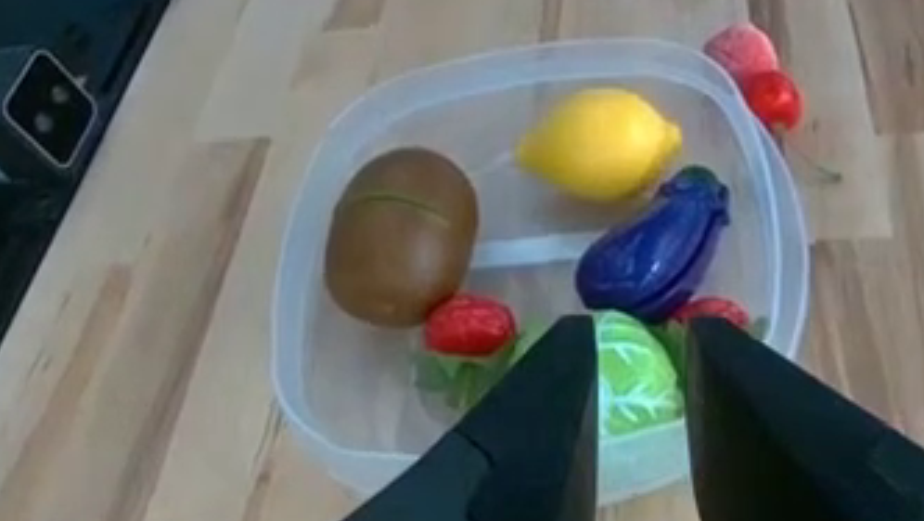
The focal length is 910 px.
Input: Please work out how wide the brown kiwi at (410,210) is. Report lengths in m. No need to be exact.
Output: 0.05
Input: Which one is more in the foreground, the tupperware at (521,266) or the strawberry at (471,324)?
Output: strawberry
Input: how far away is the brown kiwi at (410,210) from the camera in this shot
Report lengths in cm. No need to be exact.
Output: 31
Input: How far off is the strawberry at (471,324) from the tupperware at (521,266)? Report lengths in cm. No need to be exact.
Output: 5
